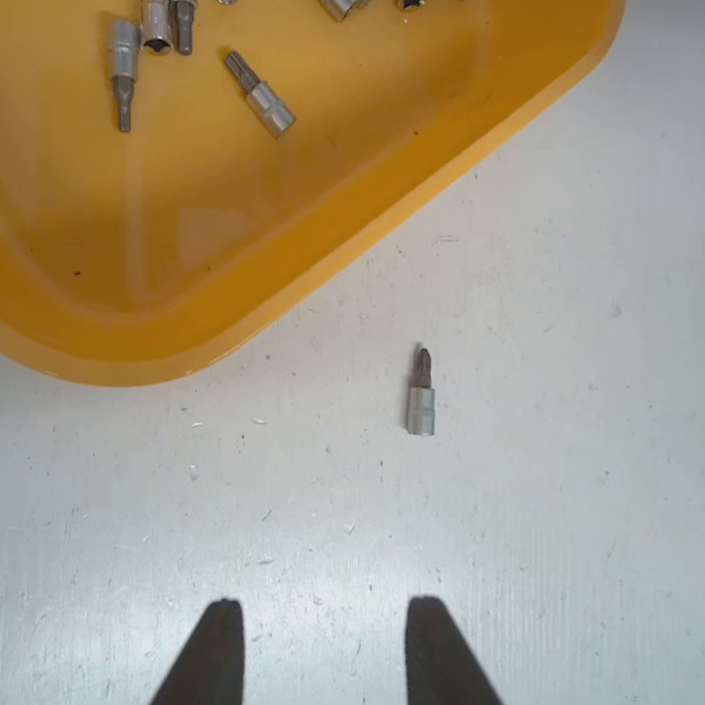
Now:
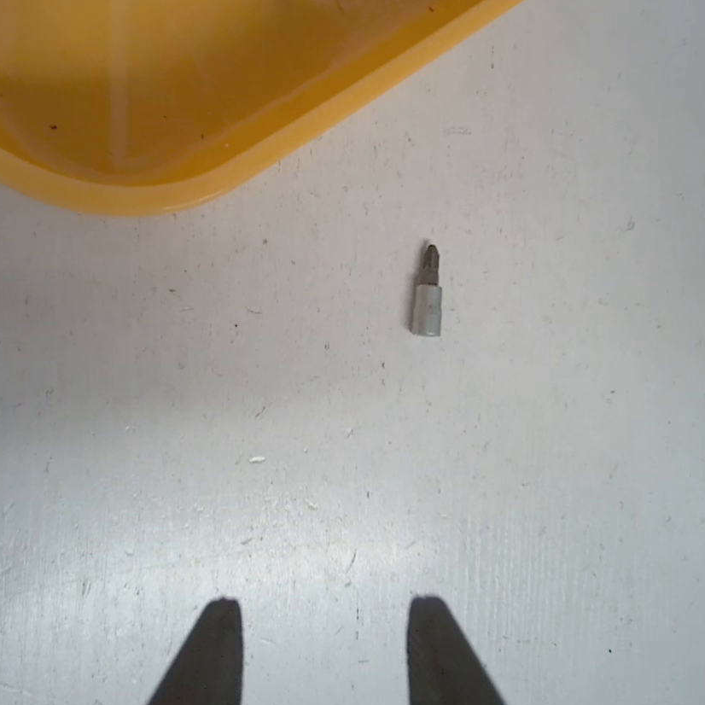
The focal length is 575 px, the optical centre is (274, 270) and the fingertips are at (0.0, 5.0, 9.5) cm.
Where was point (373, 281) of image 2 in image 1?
[369, 385]
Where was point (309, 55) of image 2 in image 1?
[304, 189]
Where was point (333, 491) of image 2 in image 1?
[337, 585]
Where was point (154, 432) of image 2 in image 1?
[170, 540]
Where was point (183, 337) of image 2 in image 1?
[195, 451]
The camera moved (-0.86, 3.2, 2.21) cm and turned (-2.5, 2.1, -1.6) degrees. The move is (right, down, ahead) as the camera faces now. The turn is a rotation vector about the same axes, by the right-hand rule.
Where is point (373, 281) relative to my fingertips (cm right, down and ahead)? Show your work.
In image 1: (369, 385)
Lens distortion: small, but non-square pixels can throw off triangulation
Depth ≈ 22.3 cm
Right of the camera = (x − centre x) × depth ÷ focal length = (373 − 274) × 22.3 ÷ 575 = 3.8 cm
Down from the camera = (y − centre y) × depth ÷ focal length = (281 − 270) × 22.3 ÷ 575 = 0.4 cm
Offset = (right, down, depth) − fingertips = (3.8, 0.4, 22.3) − (0.0, 5.0, 9.5) = (3.8, -4.6, 12.8) cm
If I closed now, would that point be between the fingertips? no
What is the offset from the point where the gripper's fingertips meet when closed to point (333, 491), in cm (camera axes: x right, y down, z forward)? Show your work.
In image 1: (337, 585)
Lens distortion: small, but non-square pixels can throw off triangulation
Depth ≈ 21.4 cm
Right of the camera ≈ 2.2 cm
Down from the camera ≈ 7.7 cm
Offset = (right, down, depth) − fingertips = (2.2, 7.7, 21.4) − (0.0, 5.0, 9.5) = (2.2, 2.7, 11.9) cm
If I closed now, would that point be between the fingertips? no
